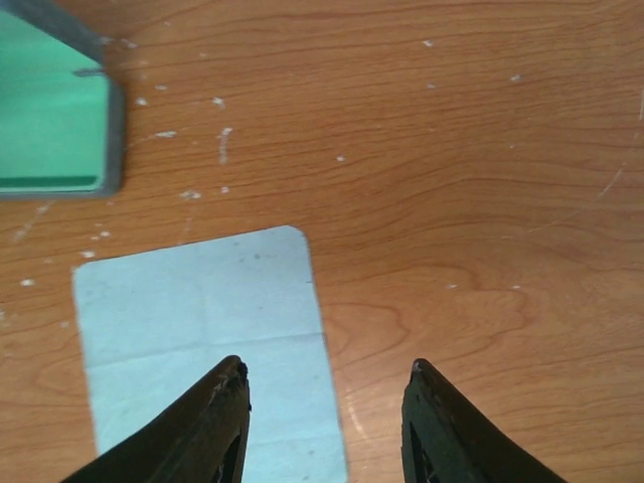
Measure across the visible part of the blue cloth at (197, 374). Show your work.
Real size ≈ 13.4 cm
Endpoints: (90, 394), (326, 352)
Size in pixels = √((326 − 90)² + (394 − 352)²) = 240 px
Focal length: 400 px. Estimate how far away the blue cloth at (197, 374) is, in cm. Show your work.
Depth = focal length × real size / size in pixels = 400 × 13.4 / 240 = 22.3 cm
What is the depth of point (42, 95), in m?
0.23
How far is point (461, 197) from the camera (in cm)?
19.9
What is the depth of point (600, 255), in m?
0.19
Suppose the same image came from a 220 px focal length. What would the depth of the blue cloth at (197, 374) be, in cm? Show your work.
Depth = focal length × real size / size in pixels = 220 × 13.4 / 240 = 12.3 cm
